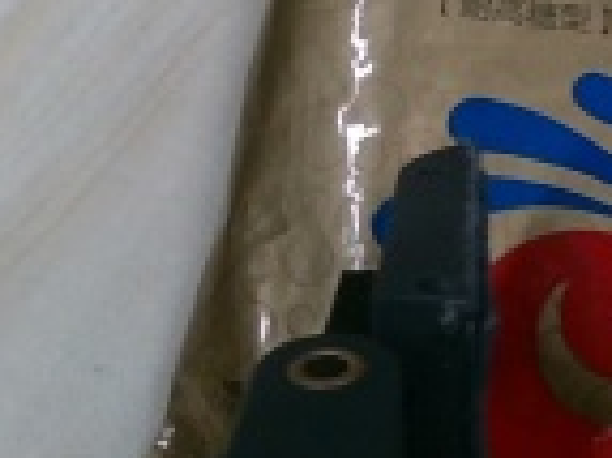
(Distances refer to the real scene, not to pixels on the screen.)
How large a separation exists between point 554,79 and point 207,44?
6.4cm

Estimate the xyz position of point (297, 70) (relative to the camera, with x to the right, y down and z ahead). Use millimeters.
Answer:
(-1, -22, 132)

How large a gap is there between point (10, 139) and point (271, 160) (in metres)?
0.055

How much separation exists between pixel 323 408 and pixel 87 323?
0.092 m

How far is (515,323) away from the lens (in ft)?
0.385

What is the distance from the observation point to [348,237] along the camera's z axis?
12.4 centimetres

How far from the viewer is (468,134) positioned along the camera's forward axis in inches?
4.90

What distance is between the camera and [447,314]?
72 millimetres

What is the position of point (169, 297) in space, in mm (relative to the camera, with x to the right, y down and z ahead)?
(-20, 10, 152)

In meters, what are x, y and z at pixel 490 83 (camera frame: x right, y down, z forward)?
(0.026, -0.020, 0.126)

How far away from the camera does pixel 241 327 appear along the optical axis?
0.129 meters

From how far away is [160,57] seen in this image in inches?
6.44

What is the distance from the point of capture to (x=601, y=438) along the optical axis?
0.113 metres

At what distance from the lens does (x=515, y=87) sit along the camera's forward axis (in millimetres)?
125

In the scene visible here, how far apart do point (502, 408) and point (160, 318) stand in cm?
5.9

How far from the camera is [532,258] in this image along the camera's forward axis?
0.119 m
